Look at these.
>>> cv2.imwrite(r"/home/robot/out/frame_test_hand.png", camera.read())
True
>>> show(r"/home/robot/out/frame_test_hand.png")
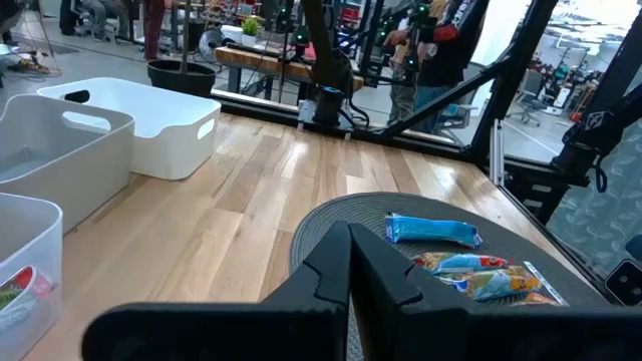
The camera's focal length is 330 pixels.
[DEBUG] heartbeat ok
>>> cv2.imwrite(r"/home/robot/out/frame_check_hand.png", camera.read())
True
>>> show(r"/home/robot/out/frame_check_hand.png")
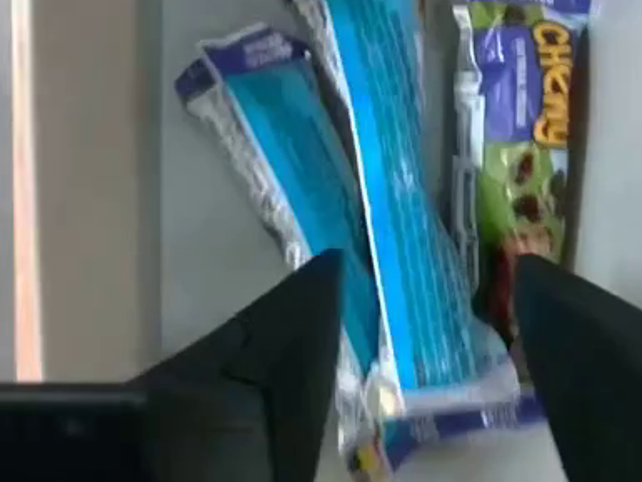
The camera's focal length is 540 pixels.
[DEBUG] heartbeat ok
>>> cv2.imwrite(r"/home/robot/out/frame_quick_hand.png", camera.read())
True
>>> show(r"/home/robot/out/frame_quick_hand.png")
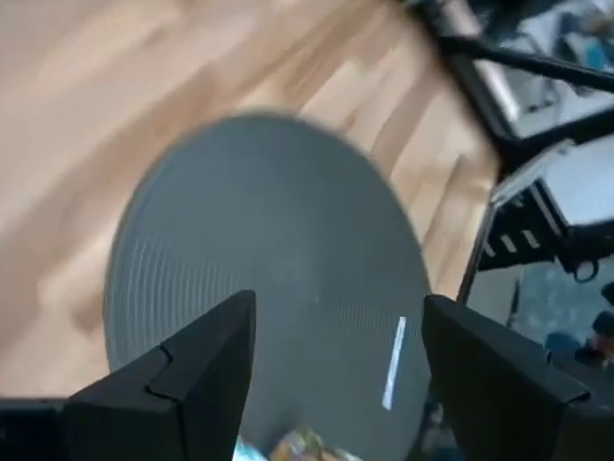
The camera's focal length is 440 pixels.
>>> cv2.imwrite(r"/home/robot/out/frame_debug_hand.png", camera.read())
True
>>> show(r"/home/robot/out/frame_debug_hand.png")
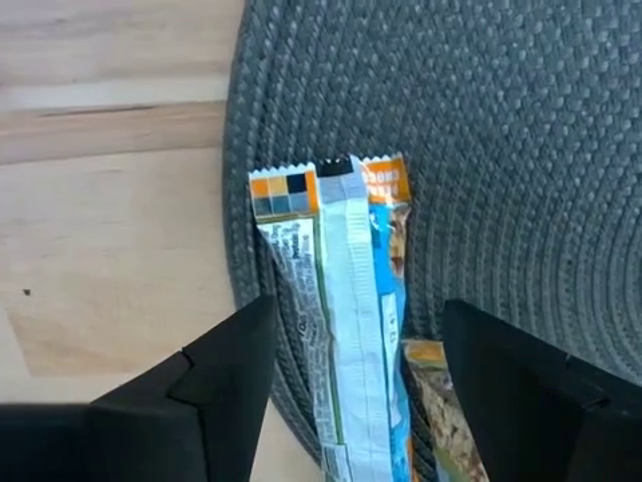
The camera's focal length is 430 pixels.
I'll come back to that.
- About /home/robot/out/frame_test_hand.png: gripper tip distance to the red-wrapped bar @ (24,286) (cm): 21
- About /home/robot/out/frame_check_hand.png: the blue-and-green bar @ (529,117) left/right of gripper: right
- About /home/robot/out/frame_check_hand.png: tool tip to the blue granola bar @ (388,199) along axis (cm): 2
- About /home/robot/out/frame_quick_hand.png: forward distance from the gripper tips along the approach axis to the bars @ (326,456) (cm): 18
